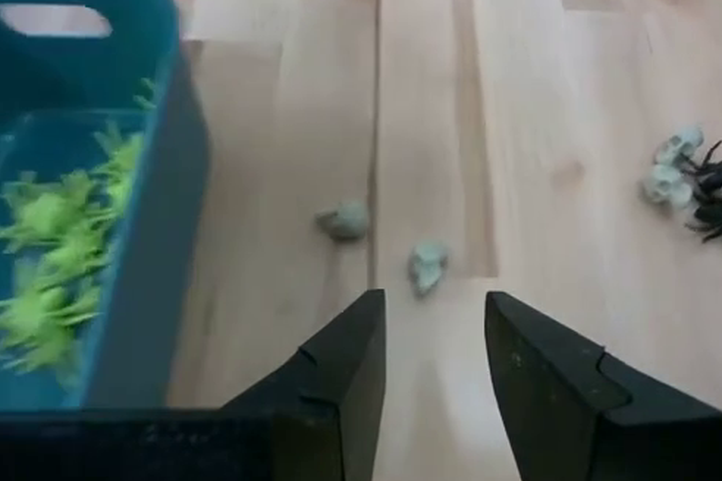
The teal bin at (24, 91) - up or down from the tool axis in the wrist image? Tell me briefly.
The answer is up.
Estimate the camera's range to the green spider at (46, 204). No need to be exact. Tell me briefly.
Maybe 0.16 m.
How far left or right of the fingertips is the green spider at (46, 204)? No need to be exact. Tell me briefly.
Approximately 0.13 m to the left.
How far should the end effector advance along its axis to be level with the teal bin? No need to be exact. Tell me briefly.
About 0.08 m.
